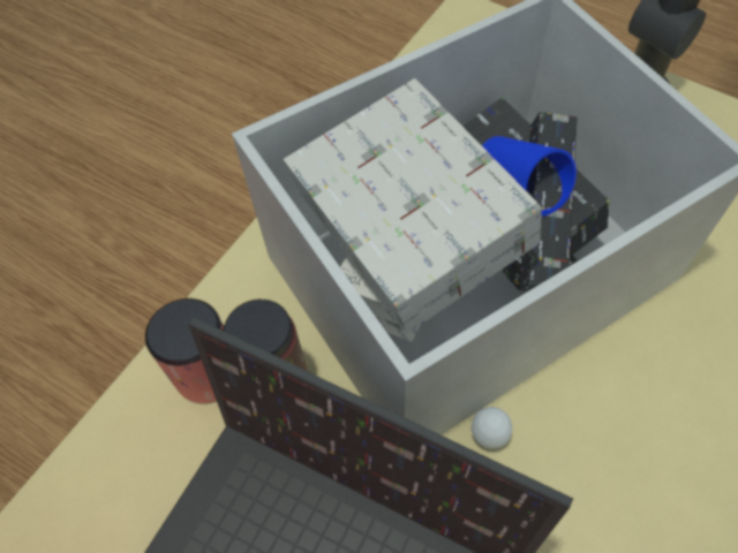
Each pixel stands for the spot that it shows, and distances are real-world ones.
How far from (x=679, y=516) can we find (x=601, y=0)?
1.957m

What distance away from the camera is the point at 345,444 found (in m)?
0.617

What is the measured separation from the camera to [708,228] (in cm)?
72.1

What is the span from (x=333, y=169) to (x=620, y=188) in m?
0.372

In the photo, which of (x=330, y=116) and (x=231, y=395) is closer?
(x=231, y=395)

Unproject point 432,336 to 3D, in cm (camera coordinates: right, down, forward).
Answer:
(7.3, 6.9, 80.0)

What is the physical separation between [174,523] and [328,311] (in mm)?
255

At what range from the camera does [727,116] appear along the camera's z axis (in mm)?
958

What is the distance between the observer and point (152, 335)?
27.32 inches

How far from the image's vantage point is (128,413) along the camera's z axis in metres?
0.771

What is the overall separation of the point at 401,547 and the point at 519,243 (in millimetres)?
313

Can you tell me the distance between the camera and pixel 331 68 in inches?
82.66

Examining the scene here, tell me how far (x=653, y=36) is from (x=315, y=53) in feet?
4.705

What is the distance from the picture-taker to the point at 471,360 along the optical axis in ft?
1.962

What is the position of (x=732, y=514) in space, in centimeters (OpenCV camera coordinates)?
(36.8, 24.1, 69.0)

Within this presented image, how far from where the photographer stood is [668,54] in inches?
33.74

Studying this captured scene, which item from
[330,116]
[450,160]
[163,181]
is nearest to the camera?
[450,160]

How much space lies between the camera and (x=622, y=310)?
781mm

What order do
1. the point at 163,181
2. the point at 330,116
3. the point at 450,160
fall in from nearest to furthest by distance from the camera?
the point at 450,160, the point at 330,116, the point at 163,181

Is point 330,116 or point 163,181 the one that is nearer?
point 330,116

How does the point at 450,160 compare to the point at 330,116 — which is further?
the point at 330,116

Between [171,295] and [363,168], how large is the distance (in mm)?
1170

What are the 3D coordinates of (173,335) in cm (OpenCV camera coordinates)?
(-18.9, 5.8, 69.3)
